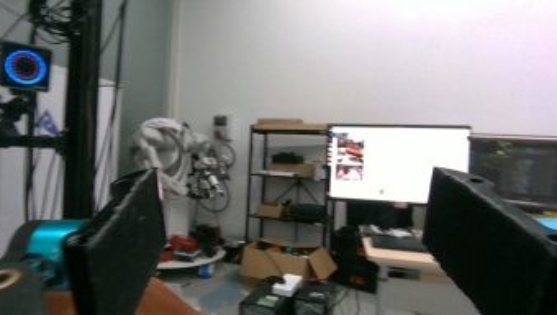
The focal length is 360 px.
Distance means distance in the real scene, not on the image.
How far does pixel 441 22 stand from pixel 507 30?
0.451 meters

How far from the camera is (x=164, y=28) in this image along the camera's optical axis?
3578 mm

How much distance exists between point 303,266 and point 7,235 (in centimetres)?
171.2

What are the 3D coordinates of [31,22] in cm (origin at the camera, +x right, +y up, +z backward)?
(-75.8, 41.6, -105.7)

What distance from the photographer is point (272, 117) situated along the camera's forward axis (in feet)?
10.988

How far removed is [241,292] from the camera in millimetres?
2501

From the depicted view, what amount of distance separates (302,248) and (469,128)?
1.577 meters

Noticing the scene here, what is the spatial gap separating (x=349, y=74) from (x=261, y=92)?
2.718 feet

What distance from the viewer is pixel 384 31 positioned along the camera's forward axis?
3031mm

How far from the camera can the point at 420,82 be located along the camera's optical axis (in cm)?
292.2

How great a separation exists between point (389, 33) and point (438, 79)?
55.0 centimetres

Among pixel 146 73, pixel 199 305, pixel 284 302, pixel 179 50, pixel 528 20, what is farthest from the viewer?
pixel 179 50

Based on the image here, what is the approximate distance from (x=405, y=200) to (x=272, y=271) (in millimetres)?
1232

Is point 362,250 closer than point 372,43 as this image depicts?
Yes

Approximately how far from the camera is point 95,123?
1195mm

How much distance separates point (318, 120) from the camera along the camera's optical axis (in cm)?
319.7

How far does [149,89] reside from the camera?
3399 mm

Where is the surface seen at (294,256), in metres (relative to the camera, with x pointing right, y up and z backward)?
(0.105, -0.689, -2.463)

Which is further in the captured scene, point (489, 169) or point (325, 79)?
point (325, 79)

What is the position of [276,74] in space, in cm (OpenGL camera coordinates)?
(-2.8, 76.8, -334.6)

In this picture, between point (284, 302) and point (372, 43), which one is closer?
point (284, 302)

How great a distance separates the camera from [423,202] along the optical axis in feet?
5.307

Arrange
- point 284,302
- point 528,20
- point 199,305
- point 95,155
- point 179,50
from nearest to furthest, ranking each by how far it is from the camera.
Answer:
point 95,155 < point 284,302 < point 199,305 < point 528,20 < point 179,50
